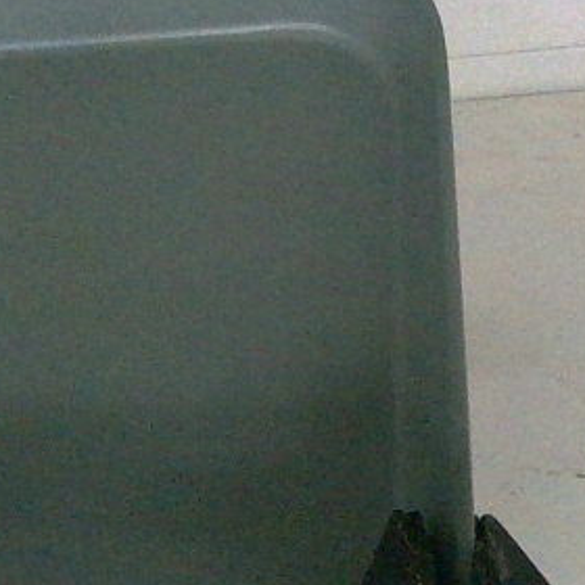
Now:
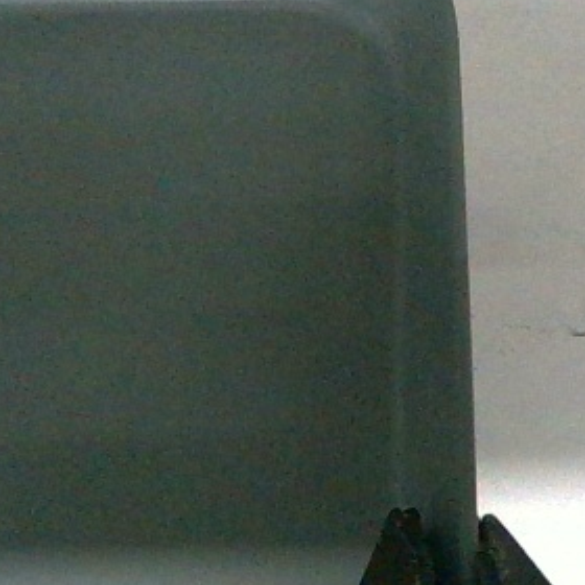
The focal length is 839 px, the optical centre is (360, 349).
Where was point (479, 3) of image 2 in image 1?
[483, 181]
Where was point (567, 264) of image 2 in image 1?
[570, 410]
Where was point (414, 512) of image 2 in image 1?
on the gripper
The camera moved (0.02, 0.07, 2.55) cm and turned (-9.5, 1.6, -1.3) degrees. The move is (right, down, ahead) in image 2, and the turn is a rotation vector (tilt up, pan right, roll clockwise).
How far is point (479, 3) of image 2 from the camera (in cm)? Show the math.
Match in image 1: (483, 181)
Lens distortion: small
With the camera's turn undone = (483, 181) rotated by (9.5, -1.6, 1.3) degrees = (470, 34)
Disparity in y = 34 - 3 = 31 px
Pixels from centre = 34 - 349 = -315 px
Depth = (focal length * move down - pixels from centre * move ahead) / disparity = (839 * 0.07 - (-315) * 2.55) / 31 = (58.73 - (-803.25)) / 31 = 861.98 / 31 = 27.8 cm
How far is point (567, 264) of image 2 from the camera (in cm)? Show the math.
Match in image 1: (570, 410)
Lens distortion: small
With the camera's turn undone = (570, 410) rotated by (9.5, -1.6, 1.3) degrees = (546, 275)
Disparity in x = 546 - 567 = -21 px
Pixels from centre = 546 - 360 = 186 px
Depth = (focal length * move right - pixels from centre * move ahead) / disparity = (839 * 0.02 - 186 * 2.55) / (-21) = (16.78 - 474.3) / (-21) = -457.52 / (-21) = 21.8 cm
